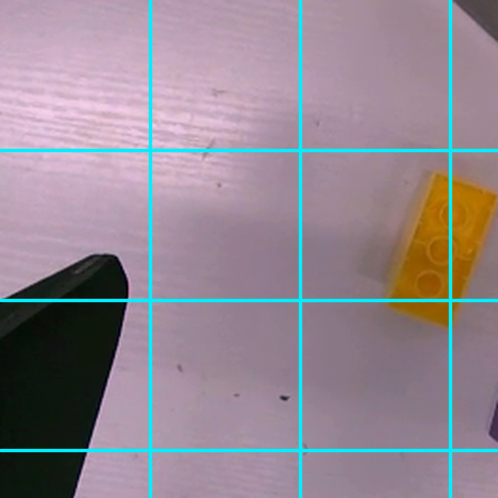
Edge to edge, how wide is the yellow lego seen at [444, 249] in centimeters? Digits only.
3
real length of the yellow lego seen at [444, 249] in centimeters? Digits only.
6
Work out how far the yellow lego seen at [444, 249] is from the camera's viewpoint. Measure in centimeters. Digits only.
32
